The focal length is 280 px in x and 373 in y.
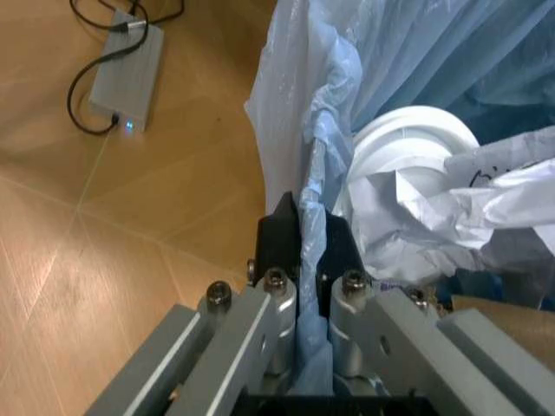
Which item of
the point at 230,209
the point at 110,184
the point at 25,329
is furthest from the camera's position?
the point at 230,209

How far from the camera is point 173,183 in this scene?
0.753 metres

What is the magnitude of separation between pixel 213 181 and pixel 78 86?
1.228 ft

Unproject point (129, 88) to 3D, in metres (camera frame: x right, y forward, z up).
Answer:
(-0.375, 0.720, 0.234)

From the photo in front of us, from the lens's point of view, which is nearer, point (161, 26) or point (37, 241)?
point (37, 241)

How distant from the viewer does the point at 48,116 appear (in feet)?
2.156

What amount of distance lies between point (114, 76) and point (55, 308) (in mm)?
431

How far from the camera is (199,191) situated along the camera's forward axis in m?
0.780

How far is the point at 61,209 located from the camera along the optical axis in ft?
2.067

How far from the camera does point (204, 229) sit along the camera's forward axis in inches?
30.00

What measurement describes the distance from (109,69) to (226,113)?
31.8 cm

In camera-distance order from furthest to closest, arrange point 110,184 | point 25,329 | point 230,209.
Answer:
point 230,209, point 110,184, point 25,329

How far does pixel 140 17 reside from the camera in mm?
801

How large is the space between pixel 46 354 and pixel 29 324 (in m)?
0.058

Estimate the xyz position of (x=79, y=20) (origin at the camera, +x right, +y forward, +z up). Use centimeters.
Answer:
(-51.5, 73.3, 37.4)

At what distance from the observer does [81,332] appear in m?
0.594

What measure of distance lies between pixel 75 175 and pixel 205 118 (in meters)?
0.347

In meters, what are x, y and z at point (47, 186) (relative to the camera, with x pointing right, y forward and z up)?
(-0.513, 0.628, 0.039)

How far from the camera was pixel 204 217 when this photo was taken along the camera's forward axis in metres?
0.768

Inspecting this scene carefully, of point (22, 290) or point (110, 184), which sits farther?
point (110, 184)

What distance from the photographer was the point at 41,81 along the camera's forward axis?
26.20 inches

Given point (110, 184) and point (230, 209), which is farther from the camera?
point (230, 209)

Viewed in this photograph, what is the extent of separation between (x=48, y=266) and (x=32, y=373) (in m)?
0.157
